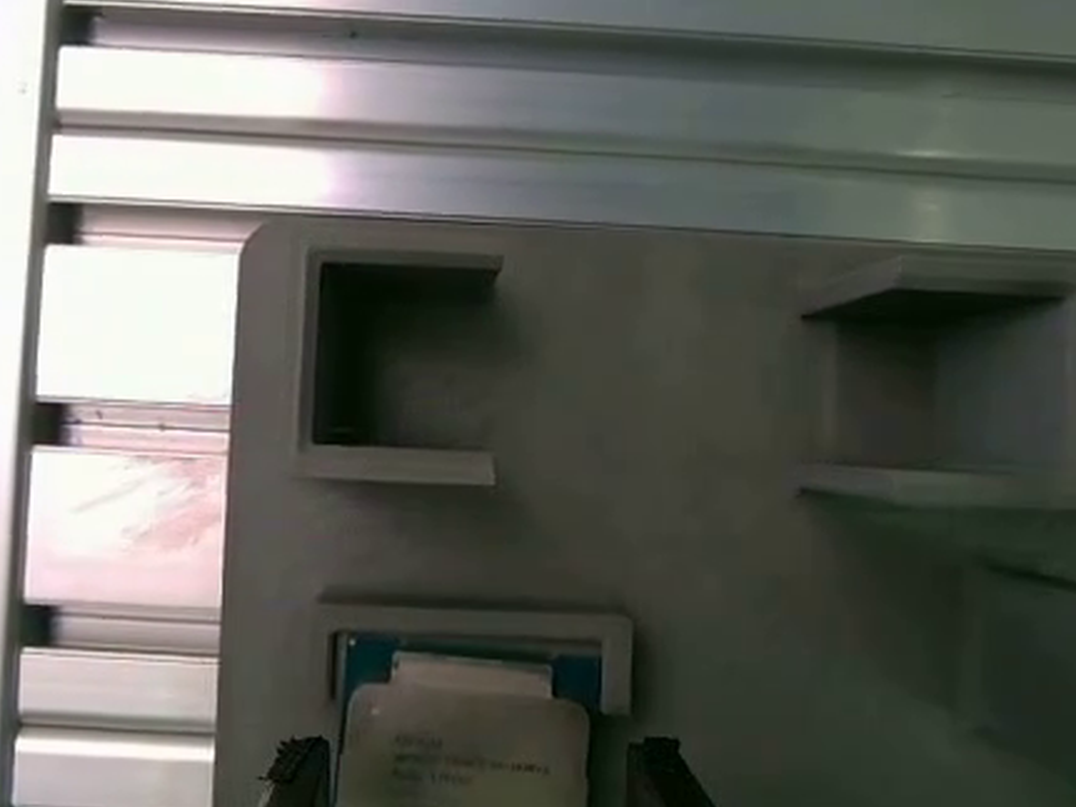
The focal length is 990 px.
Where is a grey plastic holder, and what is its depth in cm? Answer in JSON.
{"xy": [957, 363], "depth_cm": 17.9}
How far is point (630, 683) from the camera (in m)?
0.186
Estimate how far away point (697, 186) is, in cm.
19.7
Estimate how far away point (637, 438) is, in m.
0.188
